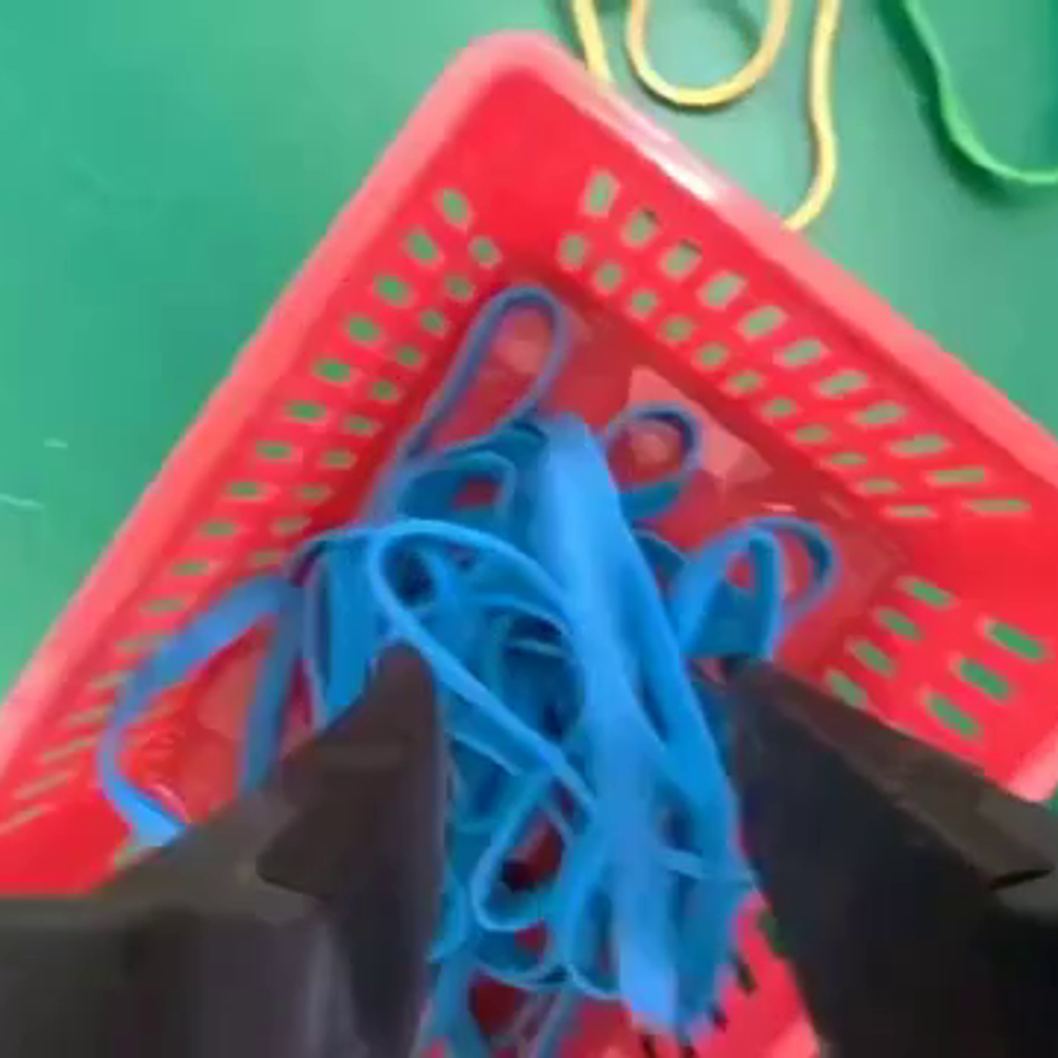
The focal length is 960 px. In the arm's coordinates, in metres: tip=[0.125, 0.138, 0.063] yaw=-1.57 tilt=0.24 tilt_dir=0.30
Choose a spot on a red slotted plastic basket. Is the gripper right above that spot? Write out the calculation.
Red slotted plastic basket: at (1015, 603)
Spot straight below the gripper: (590, 630)
Offset right in the picture ≈ 0.062 m
Offset up in the picture ≈ 0.005 m
Picture right, in the arm's axes = (cos(yaw), sin(yaw)) = (cos(-1.57), sin(-1.57)) = (0.001, -1.000)
Picture up, in the arm's axes = (-sin(yaw), cos(yaw)) = (1.000, 0.001)
Move = offset right × picture right + offset up × picture up = 0.062 × (0.001, -1.000) + 0.005 × (1.000, 0.001) = (0.005, -0.062) m
New position = tip + move = (0.125, 0.138) + (0.005, -0.062) = (0.130, 0.076) m
Distance to move = √(0.005² + (-0.062)²) = 0.062 m
Lined up (within 0.02 m)? 0.062 ≥ 0.02, so no
